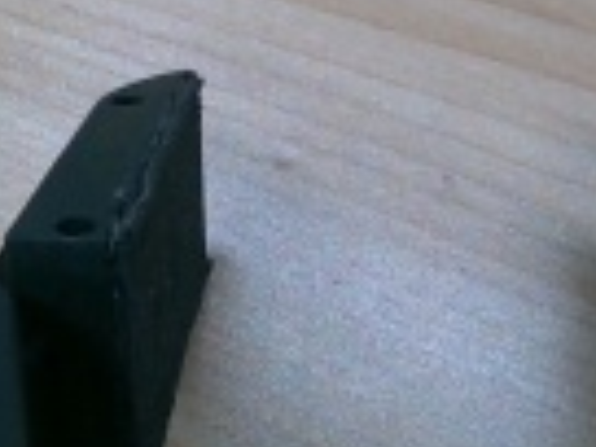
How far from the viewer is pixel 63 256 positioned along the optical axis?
7.1 centimetres

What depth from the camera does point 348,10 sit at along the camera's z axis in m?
0.13

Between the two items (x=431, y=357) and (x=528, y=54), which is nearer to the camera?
(x=431, y=357)

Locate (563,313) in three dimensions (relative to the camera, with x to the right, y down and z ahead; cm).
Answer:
(3.0, 1.0, 10.7)

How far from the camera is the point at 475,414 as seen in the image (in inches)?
4.01

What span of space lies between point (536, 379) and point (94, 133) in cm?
5.4

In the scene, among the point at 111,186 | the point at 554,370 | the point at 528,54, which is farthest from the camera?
the point at 528,54

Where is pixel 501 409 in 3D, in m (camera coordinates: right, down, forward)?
(0.022, 0.019, 0.102)

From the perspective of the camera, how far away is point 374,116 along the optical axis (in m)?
0.12

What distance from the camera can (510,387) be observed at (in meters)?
0.10

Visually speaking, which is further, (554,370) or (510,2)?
(510,2)

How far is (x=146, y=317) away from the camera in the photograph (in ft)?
0.25

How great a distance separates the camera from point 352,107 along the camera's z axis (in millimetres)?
121

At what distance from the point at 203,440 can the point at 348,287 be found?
0.02 meters

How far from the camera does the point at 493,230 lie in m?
0.11

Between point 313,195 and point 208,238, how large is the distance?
1.4 cm

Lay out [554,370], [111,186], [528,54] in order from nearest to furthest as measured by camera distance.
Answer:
[111,186], [554,370], [528,54]

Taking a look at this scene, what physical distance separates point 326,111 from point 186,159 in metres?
0.03

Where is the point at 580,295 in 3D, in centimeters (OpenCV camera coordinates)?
(3.2, 0.8, 10.8)

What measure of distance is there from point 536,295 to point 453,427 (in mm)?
18

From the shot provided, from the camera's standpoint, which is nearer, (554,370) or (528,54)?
(554,370)

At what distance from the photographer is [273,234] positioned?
0.11 metres

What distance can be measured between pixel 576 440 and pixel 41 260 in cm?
5.9
